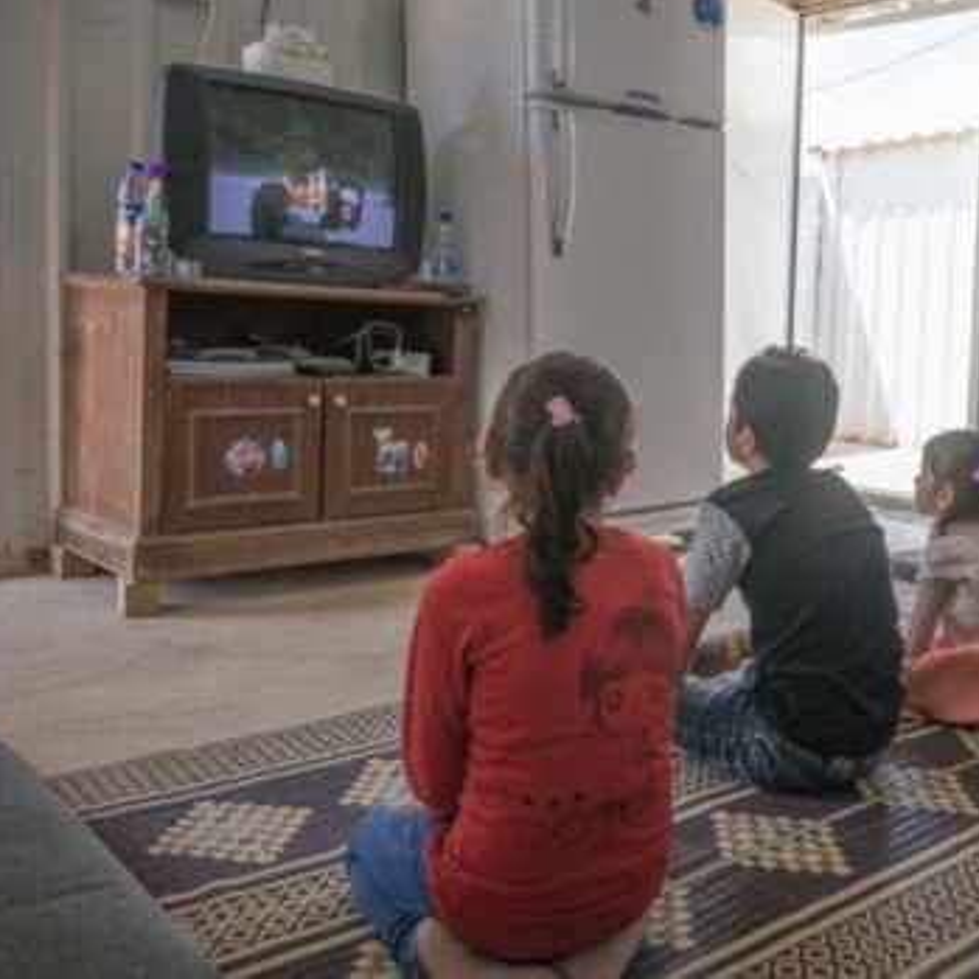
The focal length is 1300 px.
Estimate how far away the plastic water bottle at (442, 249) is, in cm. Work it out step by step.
Opposite edges: (445, 210), (445, 281)
Physical span ≈ 22.1 cm
Span in the image = 281 - 210 = 71 px
Distance from the camera = focal length · physical span / span in the image = 1300 · 22.1 / 71 = 404.6 cm
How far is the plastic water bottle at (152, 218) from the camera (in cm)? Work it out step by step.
Opposite edges: (154, 161), (153, 274)
Physical span ≈ 28.5 cm
Span in the image = √((154 - 153)² + (274 - 161)²) = 113 px
Distance from the camera = focal length · physical span / span in the image = 1300 · 28.5 / 113 = 327.9 cm
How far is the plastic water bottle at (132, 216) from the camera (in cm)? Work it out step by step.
Opposite edges: (134, 160), (121, 273)
Physical span ≈ 29.3 cm
Span in the image = √((134 - 121)² + (273 - 160)²) = 114 px
Distance from the camera = focal length · physical span / span in the image = 1300 · 29.3 / 114 = 334.1 cm
